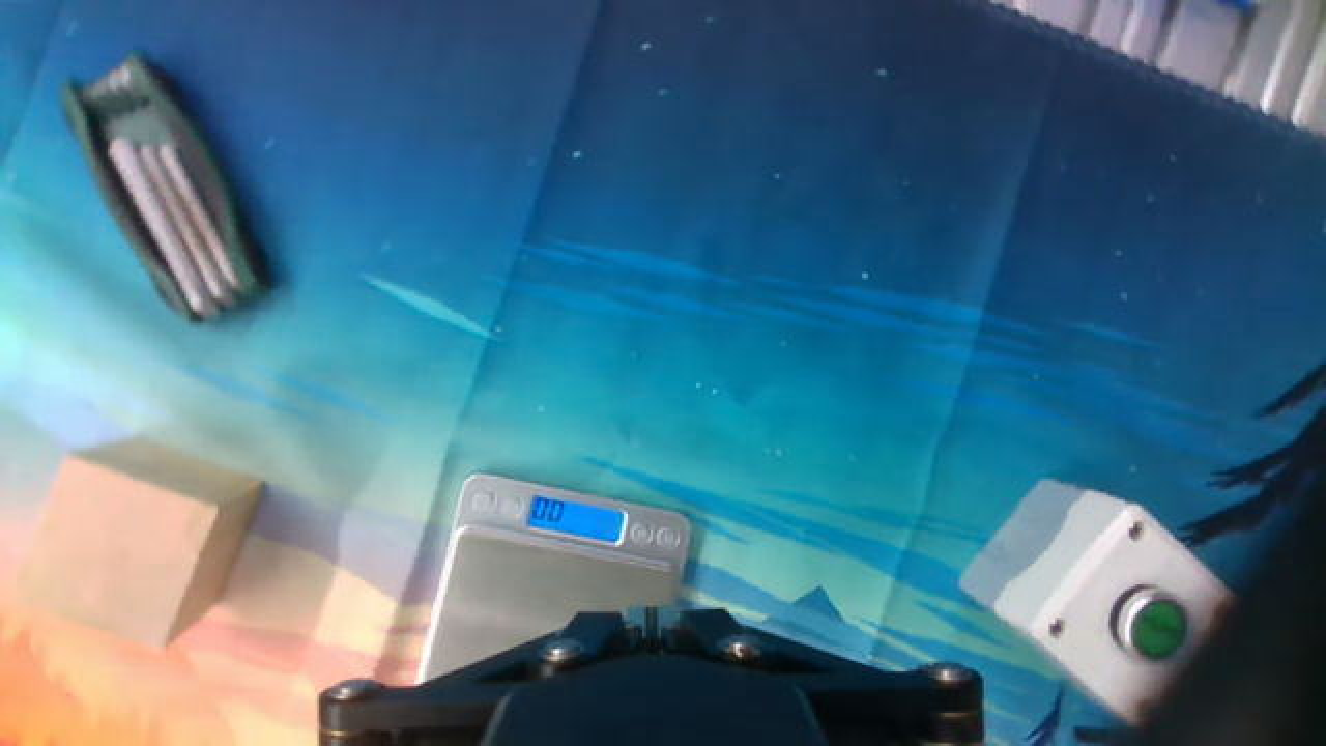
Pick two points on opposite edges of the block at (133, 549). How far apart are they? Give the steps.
Real span ~ 7.6 cm
Edges: (104, 631), (170, 450)
Span in the image = sqrt((170 - 104)**2 + (631 - 450)**2) = 193 px
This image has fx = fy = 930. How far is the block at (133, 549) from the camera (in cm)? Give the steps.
Depth = focal length * real span / span in the image = 930 * 7.6 / 193 = 36.6 cm
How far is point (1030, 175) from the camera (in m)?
0.451
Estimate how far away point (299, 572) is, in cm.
41.2
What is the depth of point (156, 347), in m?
0.401
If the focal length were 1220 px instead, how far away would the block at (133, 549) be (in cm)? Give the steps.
Depth = focal length * real span / span in the image = 1220 * 7.6 / 193 = 48.0 cm
